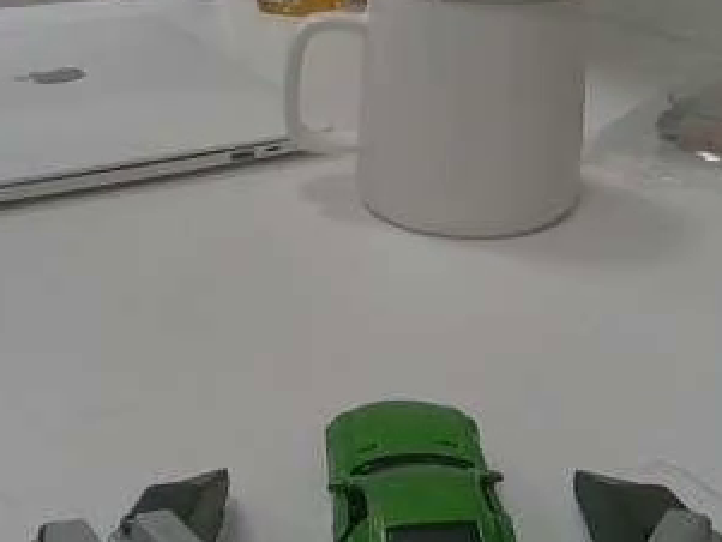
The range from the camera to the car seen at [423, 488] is 196 millimetres.
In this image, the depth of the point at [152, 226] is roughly 376 millimetres.
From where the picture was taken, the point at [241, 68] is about 550 millimetres away.
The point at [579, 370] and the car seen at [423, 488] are 101 millimetres apart.
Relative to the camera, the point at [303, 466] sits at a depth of 240 millimetres.
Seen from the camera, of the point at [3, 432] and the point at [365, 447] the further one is the point at [3, 432].
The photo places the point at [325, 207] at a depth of 395 millimetres.
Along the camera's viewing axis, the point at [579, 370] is 281 millimetres out.
